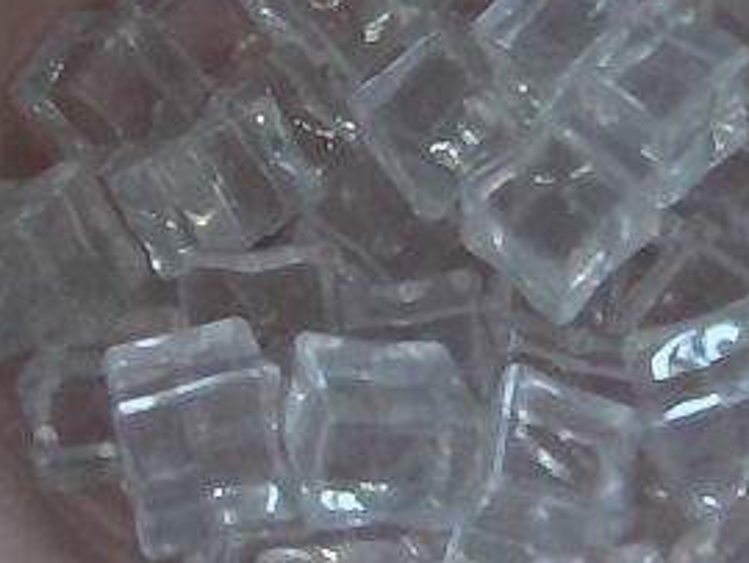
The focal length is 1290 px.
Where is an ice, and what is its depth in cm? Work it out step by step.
Location: (192, 395)
Endpoints: (180, 332), (226, 535)
Size in pixels = √((226 − 180)² + (535 − 332)²) = 208 px
Physical size ≈ 3.0 cm
Depth = focal length × physical size / size in pixels = 1290 × 3.0 / 208 = 18.6 cm
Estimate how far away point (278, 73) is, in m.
0.224
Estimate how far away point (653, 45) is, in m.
0.209
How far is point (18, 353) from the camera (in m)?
0.198
